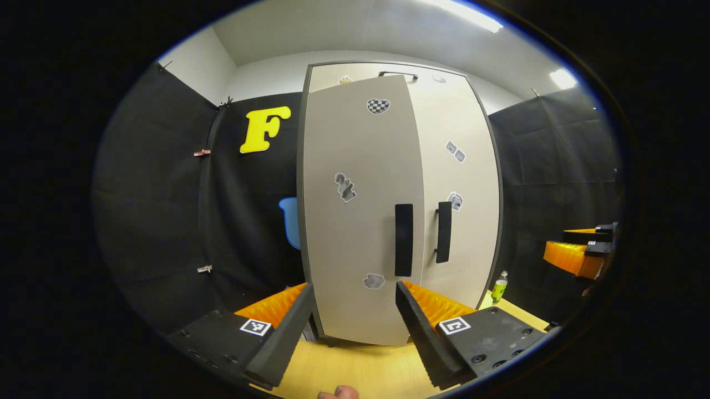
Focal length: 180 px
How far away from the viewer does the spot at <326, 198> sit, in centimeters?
37.1cm
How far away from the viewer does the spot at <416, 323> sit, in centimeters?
7.9cm
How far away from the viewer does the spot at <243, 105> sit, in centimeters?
82.5cm
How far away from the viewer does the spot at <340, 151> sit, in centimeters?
35.3cm
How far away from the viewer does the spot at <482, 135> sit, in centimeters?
37.7cm
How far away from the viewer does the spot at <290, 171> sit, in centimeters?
88.3cm
